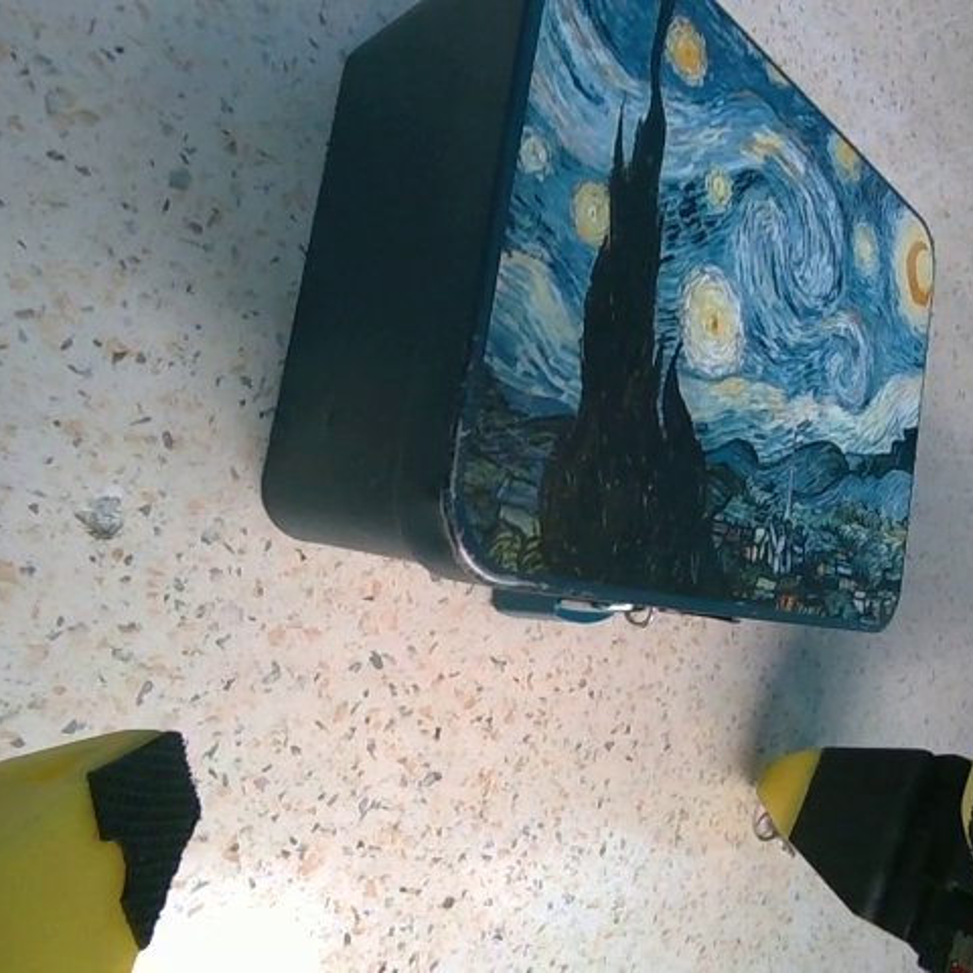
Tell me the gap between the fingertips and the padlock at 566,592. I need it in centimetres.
roughly 5.0 cm
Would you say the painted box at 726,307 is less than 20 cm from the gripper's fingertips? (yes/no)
yes
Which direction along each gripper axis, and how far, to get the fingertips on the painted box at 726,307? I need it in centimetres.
right: 3.3 cm / up: 2.9 cm / forward: 10.4 cm
